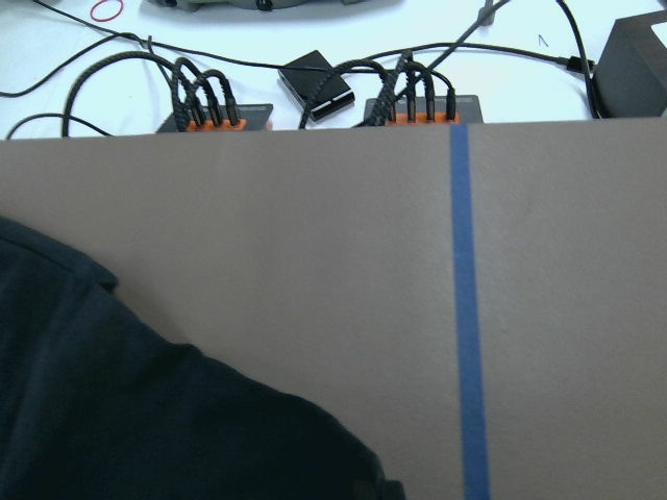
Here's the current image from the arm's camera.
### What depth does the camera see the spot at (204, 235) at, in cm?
26.2

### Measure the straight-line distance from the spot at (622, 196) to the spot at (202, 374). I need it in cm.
22.4

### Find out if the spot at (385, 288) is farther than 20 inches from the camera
no

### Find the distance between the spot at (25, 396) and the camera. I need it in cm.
22.0

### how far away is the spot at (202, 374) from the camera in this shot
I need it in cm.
22.3

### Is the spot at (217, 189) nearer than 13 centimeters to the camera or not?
no

